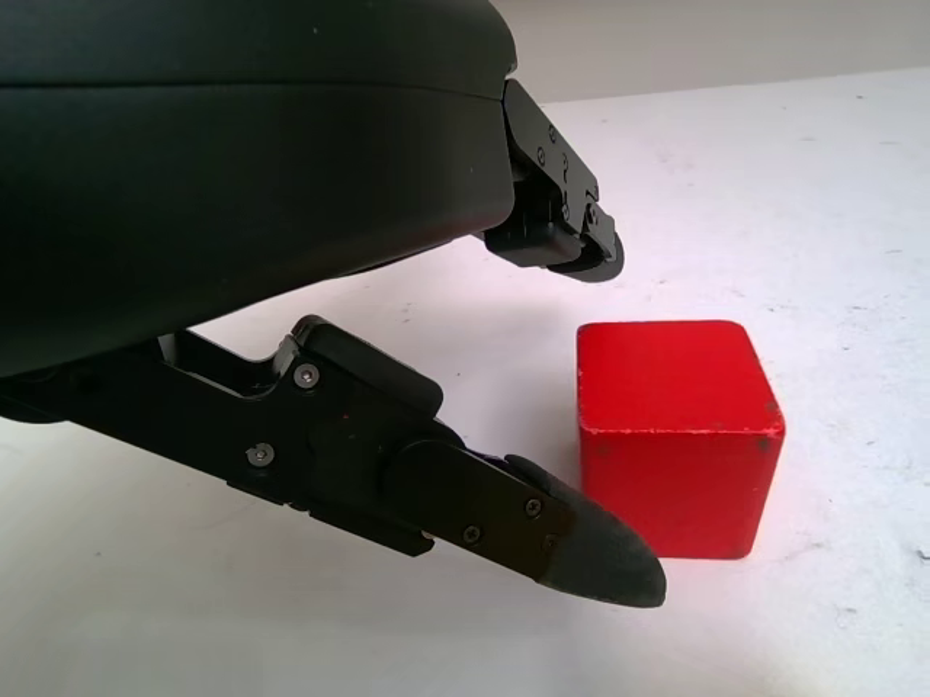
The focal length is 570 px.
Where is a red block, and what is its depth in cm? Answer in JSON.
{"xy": [679, 414], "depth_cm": 14.3}
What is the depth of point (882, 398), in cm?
21.1
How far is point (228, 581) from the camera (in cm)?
18.0
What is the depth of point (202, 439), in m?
0.077
